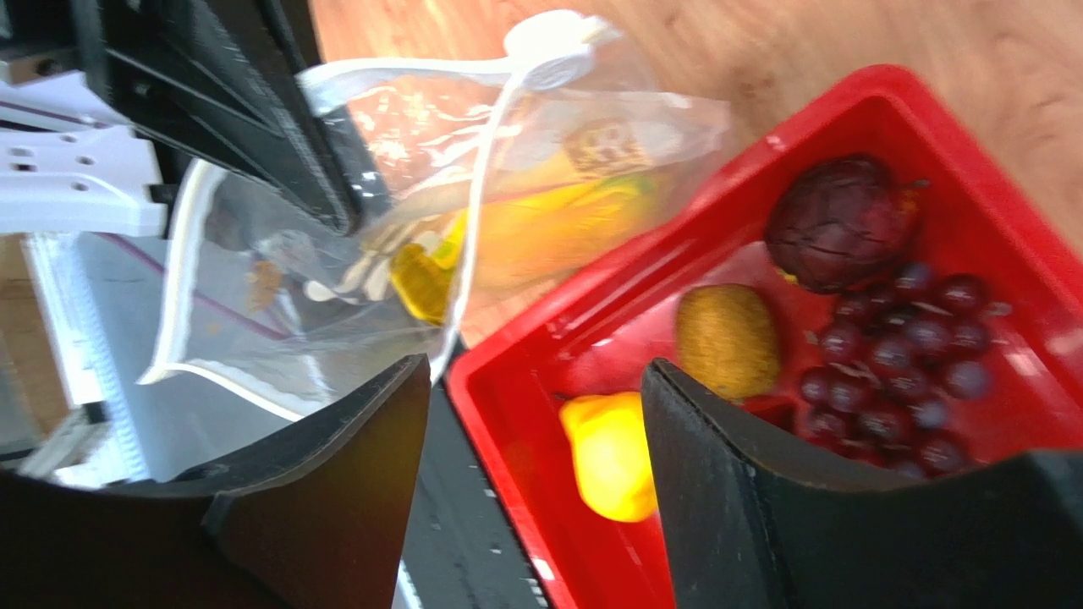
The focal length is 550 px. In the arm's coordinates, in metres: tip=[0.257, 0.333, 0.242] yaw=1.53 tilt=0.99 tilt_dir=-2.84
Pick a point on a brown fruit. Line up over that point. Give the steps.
Brown fruit: at (727, 340)
Spot straight below the gripper: (679, 338)
Offset right in the picture ≈ 0.027 m
Offset up in the picture ≈ 0.000 m
Picture right, in the arm's axes = (cos(yaw), sin(yaw)) = (cos(1.53), sin(1.53)) = (0.041, 0.999)
Picture up, in the arm's axes = (-sin(yaw), cos(yaw)) = (-0.999, 0.041)
Move = offset right · picture right + offset up · picture up = 0.027 · (0.041, 0.999) + 0.000 · (-0.999, 0.041) = (0.001, 0.027) m
Target = tip + move = (0.257, 0.333) + (0.001, 0.027) = (0.258, 0.360) m
Length of the move = √(0.001² + 0.027²) = 0.027 m
Lined up before moving (within 0.02 m)? 0.027 ≥ 0.02, so no
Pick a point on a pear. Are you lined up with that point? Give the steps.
Pear: at (610, 451)
Spot straight below the gripper: (679, 338)
Offset right in the picture ≈ -0.033 m
Offset up in the picture ≈ -0.062 m
Picture right, in the arm's axes = (cos(yaw), sin(yaw)) = (cos(1.53), sin(1.53)) = (0.041, 0.999)
Picture up, in the arm's axes = (-sin(yaw), cos(yaw)) = (-0.999, 0.041)
Move = offset right · picture right + offset up · picture up = -0.033 · (0.041, 0.999) + (-0.062) · (-0.999, 0.041) = (0.061, -0.036) m
Target = tip + move = (0.257, 0.333) + (0.061, -0.036) = (0.318, 0.297) m
Length of the move = √(0.061² + (-0.036)²) = 0.071 m
Lined up (within 0.02 m)? 0.071 ≥ 0.02, so no
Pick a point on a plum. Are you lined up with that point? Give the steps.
Plum: at (839, 222)
Spot straight below the gripper: (679, 338)
Offset right in the picture ≈ 0.081 m
Offset up in the picture ≈ 0.056 m
Picture right, in the arm's axes = (cos(yaw), sin(yaw)) = (cos(1.53), sin(1.53)) = (0.041, 0.999)
Picture up, in the arm's axes = (-sin(yaw), cos(yaw)) = (-0.999, 0.041)
Move = offset right · picture right + offset up · picture up = 0.081 · (0.041, 0.999) + 0.056 · (-0.999, 0.041) = (-0.053, 0.083) m
Target = tip + move = (0.257, 0.333) + (-0.053, 0.083) = (0.204, 0.416) m
Length of the move = √((-0.053)² + 0.083²) = 0.098 m
Lined up (within 0.02 m)? 0.098 ≥ 0.02, so no
